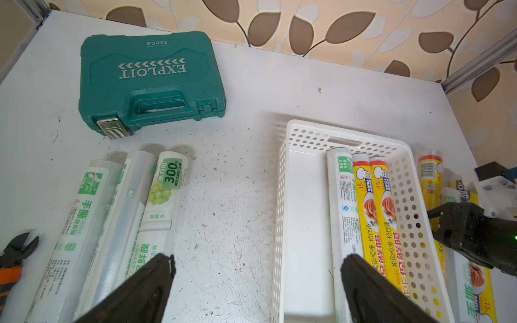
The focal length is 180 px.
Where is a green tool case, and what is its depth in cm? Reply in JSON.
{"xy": [151, 79], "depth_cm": 33.6}
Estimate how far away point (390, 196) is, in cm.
35.7
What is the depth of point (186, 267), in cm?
28.7
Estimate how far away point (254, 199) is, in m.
0.345
